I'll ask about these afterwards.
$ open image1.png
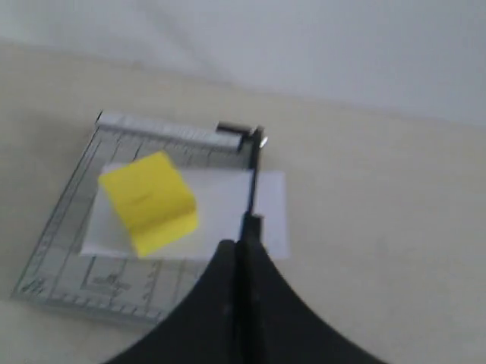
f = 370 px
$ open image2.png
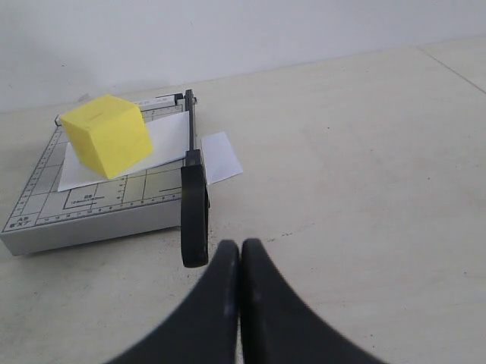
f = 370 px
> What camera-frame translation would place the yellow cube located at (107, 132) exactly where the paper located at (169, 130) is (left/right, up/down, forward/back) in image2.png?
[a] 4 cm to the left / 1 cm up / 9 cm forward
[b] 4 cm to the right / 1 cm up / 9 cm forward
[b]
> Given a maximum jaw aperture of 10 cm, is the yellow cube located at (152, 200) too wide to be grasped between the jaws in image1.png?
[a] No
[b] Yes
[a]
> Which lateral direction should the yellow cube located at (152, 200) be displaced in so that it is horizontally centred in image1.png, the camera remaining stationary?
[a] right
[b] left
[a]
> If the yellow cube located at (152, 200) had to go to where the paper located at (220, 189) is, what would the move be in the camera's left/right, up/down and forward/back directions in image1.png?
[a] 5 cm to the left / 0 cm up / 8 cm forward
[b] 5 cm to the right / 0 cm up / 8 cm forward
[b]
